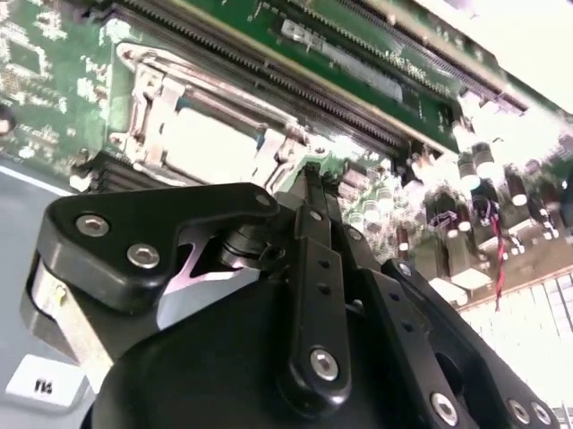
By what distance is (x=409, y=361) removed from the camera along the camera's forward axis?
7.0 centimetres

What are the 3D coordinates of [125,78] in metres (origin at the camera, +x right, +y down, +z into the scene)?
(-0.072, -0.061, 0.160)

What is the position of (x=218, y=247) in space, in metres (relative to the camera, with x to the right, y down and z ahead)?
(-0.020, 0.011, 0.109)

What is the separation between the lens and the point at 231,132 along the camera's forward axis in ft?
0.540

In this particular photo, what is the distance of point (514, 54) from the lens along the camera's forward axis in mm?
59

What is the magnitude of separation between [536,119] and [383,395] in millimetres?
132

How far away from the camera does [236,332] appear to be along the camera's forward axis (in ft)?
0.226

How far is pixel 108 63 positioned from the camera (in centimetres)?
15.5

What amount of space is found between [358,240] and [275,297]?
0.049m

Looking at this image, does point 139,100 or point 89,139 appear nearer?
point 139,100

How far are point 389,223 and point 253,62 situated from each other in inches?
4.71

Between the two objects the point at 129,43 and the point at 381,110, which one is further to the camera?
the point at 129,43

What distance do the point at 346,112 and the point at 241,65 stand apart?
0.157 feet

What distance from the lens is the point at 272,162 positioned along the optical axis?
178 mm

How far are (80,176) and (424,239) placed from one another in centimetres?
20.2

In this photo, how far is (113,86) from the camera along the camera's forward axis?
0.164 metres

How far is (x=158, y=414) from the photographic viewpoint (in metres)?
0.050

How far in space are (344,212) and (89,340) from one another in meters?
0.158

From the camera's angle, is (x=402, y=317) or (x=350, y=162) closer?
(x=402, y=317)

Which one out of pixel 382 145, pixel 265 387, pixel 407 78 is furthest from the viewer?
pixel 382 145

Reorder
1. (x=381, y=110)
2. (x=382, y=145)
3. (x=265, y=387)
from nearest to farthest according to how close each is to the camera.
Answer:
1. (x=265, y=387)
2. (x=381, y=110)
3. (x=382, y=145)

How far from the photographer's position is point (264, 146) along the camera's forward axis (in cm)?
17.0

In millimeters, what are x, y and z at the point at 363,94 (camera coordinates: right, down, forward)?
(25, -38, 114)
